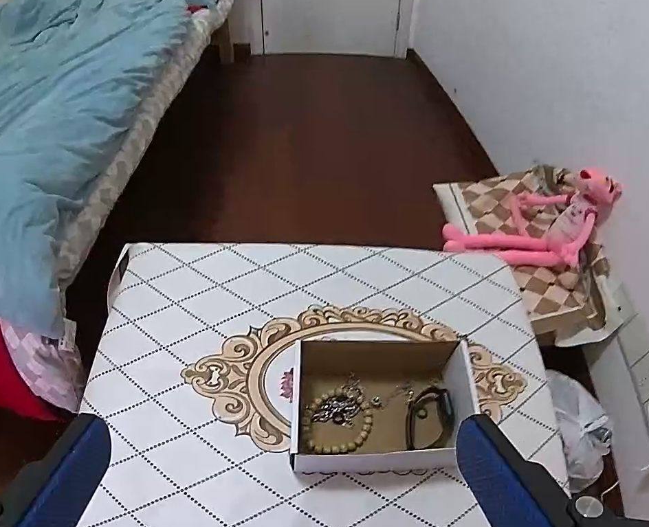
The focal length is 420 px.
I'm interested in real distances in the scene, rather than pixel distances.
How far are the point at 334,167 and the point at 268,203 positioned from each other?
12.27 inches

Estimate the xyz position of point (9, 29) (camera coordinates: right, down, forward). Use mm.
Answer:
(-1364, -1102, 1281)

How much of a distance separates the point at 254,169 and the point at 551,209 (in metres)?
1.011

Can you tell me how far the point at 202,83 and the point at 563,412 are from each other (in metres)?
2.117

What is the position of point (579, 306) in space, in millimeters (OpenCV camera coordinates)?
(595, 86, 845)

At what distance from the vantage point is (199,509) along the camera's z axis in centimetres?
35.3

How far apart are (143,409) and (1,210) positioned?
0.332 meters

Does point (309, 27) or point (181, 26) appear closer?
point (181, 26)

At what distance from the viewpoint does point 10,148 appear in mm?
502

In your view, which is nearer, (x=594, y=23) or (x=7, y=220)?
(x=7, y=220)

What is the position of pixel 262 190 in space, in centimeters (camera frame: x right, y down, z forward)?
(-20.9, -25.0, 141.6)

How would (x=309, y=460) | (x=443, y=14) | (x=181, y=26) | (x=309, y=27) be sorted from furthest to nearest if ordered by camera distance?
1. (x=309, y=27)
2. (x=443, y=14)
3. (x=181, y=26)
4. (x=309, y=460)

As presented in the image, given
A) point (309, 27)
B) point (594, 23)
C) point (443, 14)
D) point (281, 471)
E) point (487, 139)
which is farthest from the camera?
point (309, 27)

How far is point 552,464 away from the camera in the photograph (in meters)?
0.401

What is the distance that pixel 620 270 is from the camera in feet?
2.630

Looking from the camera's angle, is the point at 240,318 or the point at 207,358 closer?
the point at 207,358

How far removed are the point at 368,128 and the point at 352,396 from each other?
150.1cm

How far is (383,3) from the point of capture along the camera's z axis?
2.116m

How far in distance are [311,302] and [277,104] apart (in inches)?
60.97

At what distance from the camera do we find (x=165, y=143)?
5.250 feet

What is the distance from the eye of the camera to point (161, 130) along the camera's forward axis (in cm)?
167.2

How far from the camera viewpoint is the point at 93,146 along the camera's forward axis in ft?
2.120

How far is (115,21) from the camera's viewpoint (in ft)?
3.476
